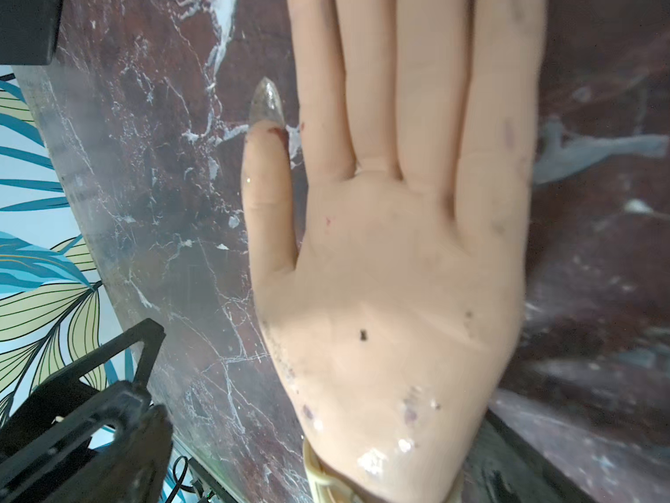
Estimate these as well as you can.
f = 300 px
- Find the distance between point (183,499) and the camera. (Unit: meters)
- 0.456 m
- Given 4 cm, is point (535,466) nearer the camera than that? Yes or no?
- No
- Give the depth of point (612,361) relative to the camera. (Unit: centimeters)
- 8.5 cm
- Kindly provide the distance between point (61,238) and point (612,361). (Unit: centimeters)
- 73.1 cm
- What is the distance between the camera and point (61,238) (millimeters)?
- 520 mm
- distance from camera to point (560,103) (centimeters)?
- 7.4 cm
